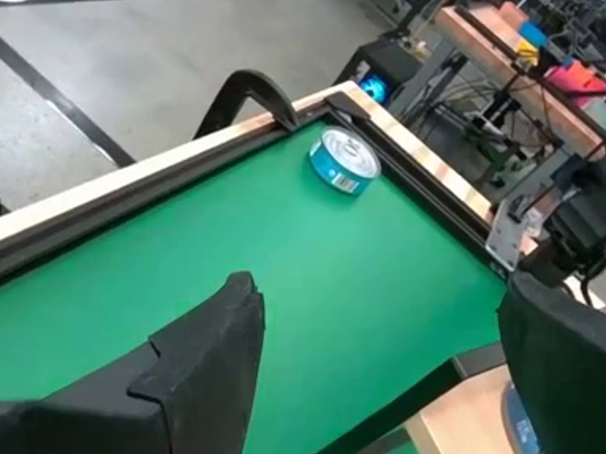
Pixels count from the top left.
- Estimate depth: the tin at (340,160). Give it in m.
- 0.593 metres.
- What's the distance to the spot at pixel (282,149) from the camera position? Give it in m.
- 0.602 metres.
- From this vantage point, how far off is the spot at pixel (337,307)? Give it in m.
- 0.478 metres.
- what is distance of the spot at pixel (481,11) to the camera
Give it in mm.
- 2078 millimetres.
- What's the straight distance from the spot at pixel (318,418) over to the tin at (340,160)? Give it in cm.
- 30.4 centimetres.
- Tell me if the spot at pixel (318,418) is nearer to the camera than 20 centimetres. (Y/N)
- N.
